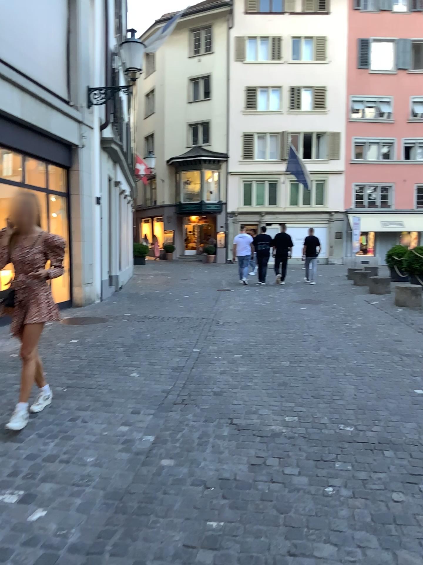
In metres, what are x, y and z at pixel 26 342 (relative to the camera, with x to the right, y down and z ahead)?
(-1.35, 0.48, 3.43)

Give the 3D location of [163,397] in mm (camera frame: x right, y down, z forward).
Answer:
(-405, 1027, 3973)

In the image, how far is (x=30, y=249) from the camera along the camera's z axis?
3.46m

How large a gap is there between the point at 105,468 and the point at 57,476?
0.90 feet

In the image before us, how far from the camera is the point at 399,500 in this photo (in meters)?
2.36

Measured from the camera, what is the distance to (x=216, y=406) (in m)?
3.76

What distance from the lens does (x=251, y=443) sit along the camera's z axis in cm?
306

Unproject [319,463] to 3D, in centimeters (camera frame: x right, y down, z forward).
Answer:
(64, 110, 276)

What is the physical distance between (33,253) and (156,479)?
185 centimetres

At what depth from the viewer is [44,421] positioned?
3410 mm

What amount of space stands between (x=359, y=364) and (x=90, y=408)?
2.72 meters

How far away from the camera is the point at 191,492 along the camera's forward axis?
8.16 feet

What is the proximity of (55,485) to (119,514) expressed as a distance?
0.48 meters

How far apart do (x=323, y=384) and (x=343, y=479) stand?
5.56ft

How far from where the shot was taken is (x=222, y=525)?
7.18 feet

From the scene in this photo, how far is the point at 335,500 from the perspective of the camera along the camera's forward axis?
7.75ft

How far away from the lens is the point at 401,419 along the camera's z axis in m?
3.42
